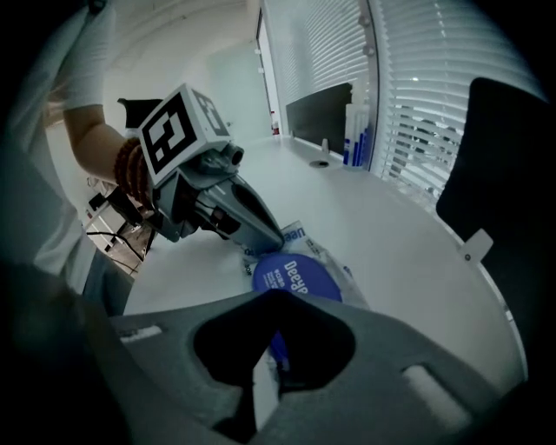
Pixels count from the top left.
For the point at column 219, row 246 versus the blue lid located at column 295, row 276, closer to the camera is the blue lid located at column 295, row 276.
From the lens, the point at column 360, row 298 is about 11.2 cm away.
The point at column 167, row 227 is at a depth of 13.2 cm.
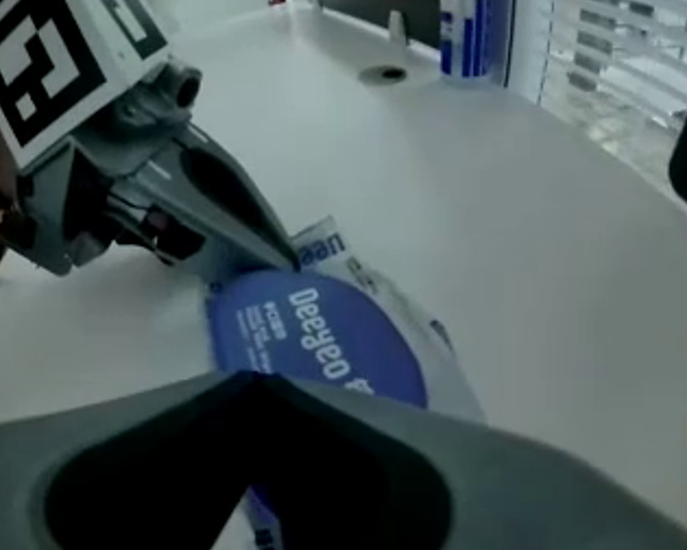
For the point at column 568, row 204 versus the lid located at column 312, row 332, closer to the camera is the lid located at column 312, row 332.
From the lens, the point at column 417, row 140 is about 29.1 cm away.
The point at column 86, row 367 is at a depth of 16.7 cm.
